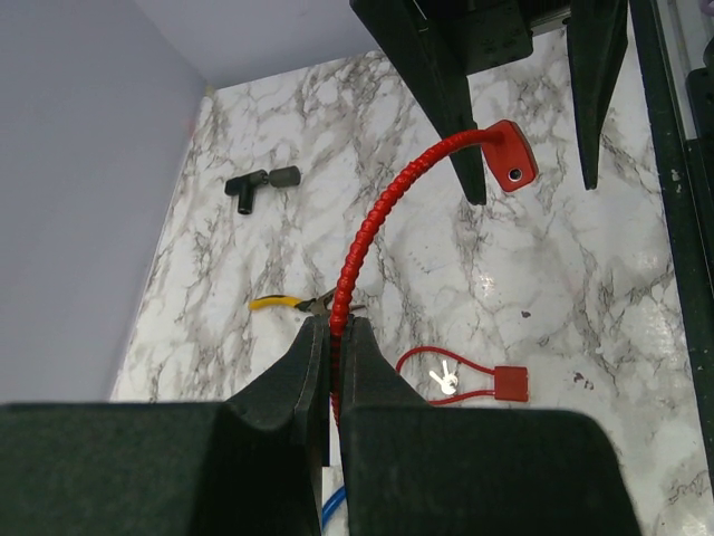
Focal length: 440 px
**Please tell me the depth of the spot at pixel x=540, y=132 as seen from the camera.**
54.1 cm

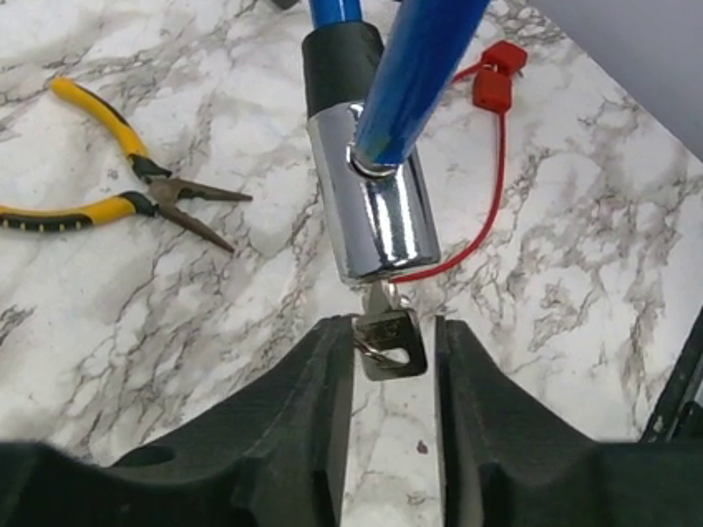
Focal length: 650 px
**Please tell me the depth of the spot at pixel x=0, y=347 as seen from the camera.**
39.0 cm

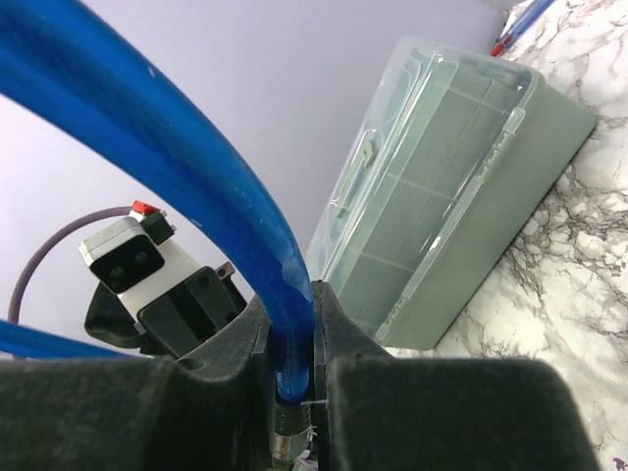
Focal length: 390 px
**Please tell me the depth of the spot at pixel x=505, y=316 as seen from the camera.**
49.0 cm

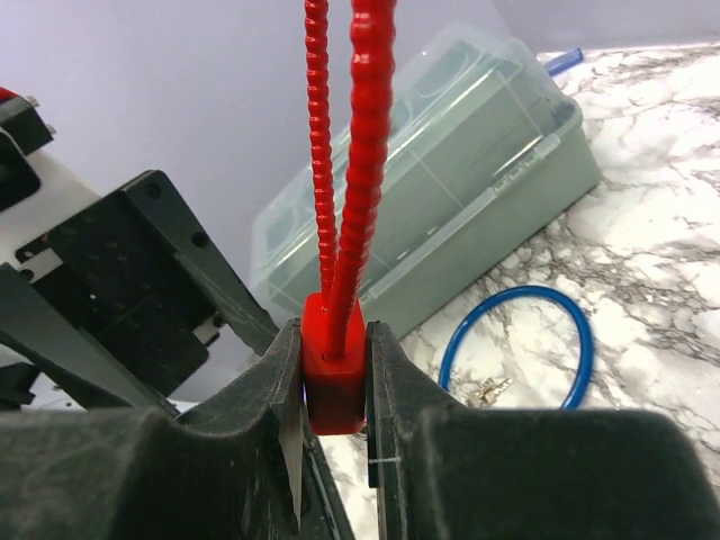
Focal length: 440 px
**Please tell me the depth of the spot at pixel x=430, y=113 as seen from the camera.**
45.2 cm

